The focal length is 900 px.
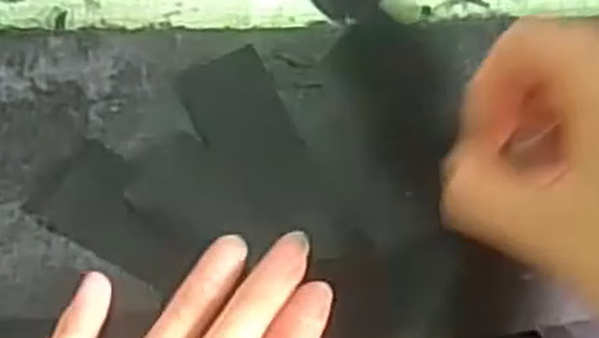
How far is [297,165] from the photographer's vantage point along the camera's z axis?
1.088 ft

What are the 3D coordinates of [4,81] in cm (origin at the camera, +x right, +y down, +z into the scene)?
(-11.2, -3.4, 35.0)

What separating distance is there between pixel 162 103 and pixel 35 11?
0.290ft

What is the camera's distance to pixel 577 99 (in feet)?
0.811

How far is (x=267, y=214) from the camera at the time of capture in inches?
12.61

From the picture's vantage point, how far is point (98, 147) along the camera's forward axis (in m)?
0.338

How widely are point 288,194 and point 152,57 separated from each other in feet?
0.260

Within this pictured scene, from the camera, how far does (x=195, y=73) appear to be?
0.349 meters

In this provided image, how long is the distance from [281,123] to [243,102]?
1.7 cm

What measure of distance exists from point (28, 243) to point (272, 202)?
8.6 centimetres

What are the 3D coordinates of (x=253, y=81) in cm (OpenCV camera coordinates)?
(-1.7, -3.4, 34.7)

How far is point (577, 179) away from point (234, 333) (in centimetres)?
11.8

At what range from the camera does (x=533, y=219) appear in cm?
25.2

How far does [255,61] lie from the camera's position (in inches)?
13.75

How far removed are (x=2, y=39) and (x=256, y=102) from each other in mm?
103

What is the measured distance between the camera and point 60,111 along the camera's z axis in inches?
13.59

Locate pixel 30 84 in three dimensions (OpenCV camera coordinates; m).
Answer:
(-0.102, -0.033, 0.349)

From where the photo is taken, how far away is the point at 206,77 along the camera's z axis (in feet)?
1.144
